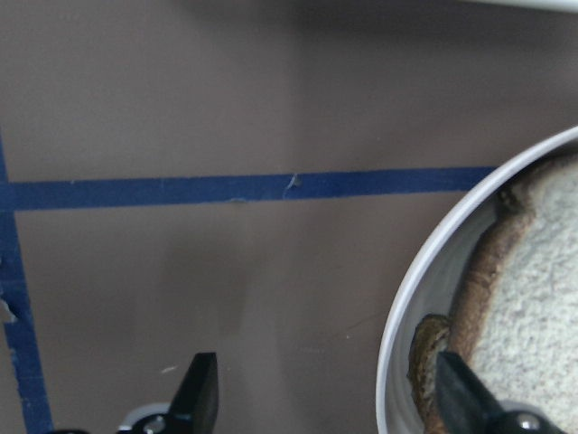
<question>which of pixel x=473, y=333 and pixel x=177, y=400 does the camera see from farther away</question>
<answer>Pixel x=473, y=333</answer>
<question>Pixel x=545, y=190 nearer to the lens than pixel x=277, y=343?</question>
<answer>Yes</answer>
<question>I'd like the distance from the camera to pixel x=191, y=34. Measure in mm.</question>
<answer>136 mm</answer>
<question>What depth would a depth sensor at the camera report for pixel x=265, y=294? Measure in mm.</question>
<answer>167 mm</answer>
